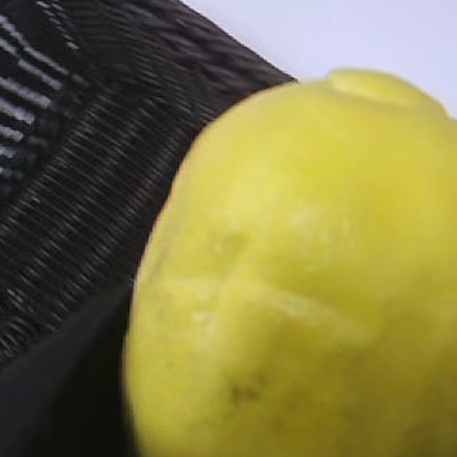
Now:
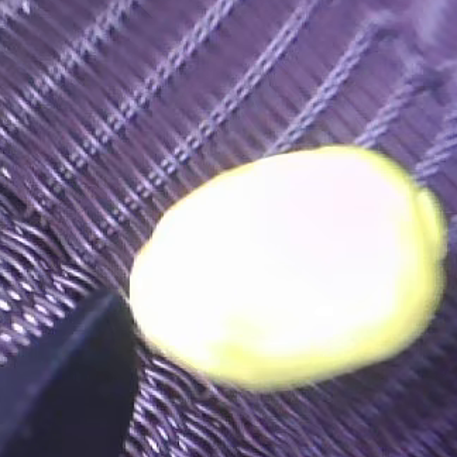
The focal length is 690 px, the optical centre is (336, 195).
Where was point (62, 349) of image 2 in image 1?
on the gripper
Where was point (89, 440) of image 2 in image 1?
on the gripper
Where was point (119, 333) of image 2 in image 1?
on the gripper
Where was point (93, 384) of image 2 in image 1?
on the gripper
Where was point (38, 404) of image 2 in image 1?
on the gripper
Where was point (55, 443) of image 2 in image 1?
on the gripper
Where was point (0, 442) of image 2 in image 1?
on the gripper
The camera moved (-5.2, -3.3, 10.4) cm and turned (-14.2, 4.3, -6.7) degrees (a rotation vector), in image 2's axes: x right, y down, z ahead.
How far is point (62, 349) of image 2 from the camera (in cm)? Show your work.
In image 1: it moves with the camera, so can't triangulate
Depth by eye ≈ 9.6 cm
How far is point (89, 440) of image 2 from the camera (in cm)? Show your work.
In image 1: it moves with the camera, so can't triangulate
Depth by eye ≈ 10.2 cm
